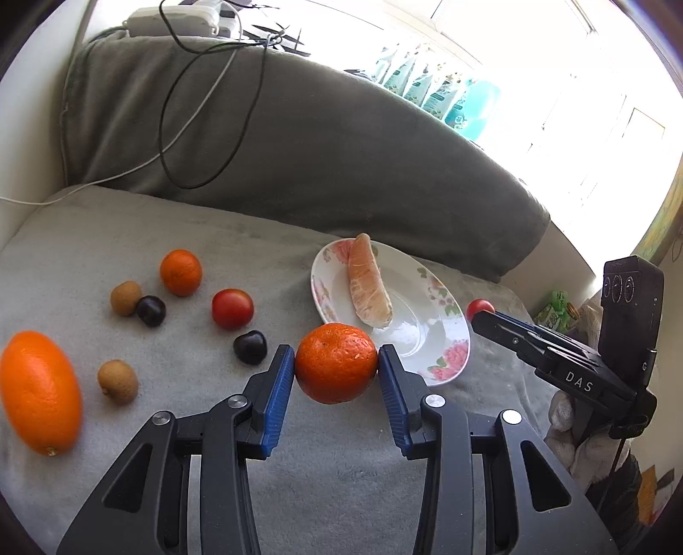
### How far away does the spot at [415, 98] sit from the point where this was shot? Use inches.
approx. 21.8 in

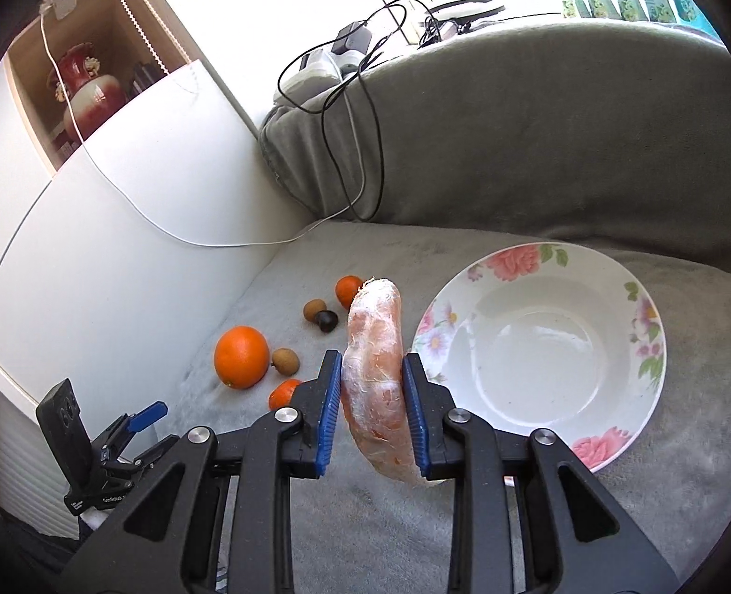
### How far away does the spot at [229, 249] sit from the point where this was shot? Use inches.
approx. 17.5 in

